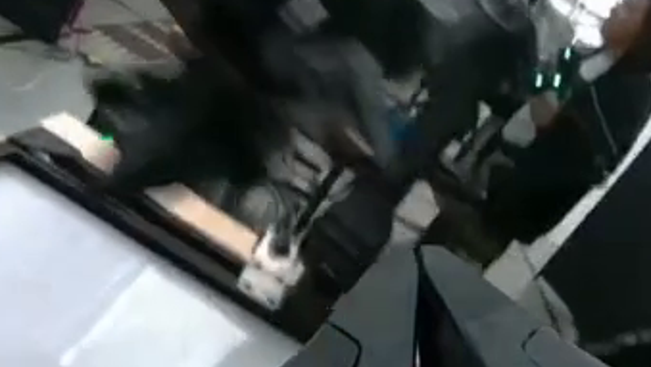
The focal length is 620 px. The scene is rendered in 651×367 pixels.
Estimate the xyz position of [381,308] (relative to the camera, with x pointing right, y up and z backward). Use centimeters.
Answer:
(0.7, -1.6, -7.9)

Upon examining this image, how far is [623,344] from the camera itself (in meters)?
0.664

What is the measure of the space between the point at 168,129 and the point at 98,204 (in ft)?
1.481

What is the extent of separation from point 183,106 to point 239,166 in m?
0.039

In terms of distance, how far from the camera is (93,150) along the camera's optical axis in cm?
79.2

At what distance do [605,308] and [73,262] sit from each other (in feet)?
12.240

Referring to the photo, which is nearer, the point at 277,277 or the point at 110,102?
the point at 110,102

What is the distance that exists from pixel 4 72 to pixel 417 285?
328.7 cm

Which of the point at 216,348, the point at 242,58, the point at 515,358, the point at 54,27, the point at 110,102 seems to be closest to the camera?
the point at 515,358

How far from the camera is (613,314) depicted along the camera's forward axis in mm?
3613

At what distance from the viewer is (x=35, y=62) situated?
3.236m

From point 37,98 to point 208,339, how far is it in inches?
104.20

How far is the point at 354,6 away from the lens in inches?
12.93

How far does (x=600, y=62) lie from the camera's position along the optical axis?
5.794 feet

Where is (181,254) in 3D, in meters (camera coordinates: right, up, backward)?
(-0.158, -0.079, -0.704)

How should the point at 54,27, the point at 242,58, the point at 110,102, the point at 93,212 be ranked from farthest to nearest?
the point at 54,27, the point at 93,212, the point at 110,102, the point at 242,58

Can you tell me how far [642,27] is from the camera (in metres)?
1.716

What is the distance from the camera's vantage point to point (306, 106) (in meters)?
0.292

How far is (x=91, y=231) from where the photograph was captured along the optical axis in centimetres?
66.8

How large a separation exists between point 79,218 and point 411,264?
643 millimetres

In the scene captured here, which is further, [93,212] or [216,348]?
[93,212]

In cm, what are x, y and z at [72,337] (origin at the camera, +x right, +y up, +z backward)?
(-20.9, -12.7, -53.1)

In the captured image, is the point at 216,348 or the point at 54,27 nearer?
the point at 216,348
